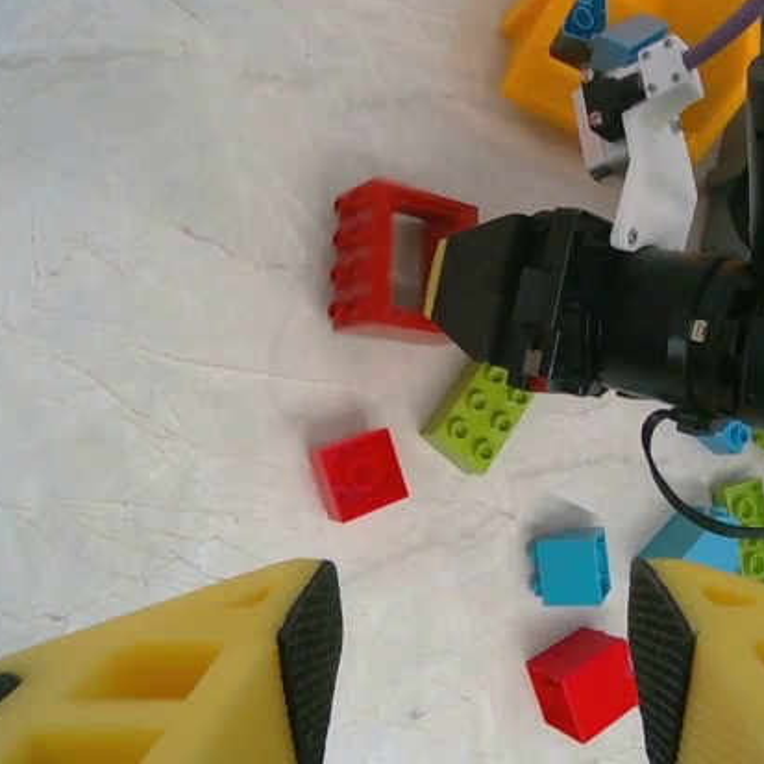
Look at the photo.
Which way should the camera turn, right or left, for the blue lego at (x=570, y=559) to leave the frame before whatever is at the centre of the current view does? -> left
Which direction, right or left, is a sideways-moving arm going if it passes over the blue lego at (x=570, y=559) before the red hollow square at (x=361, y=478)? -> left
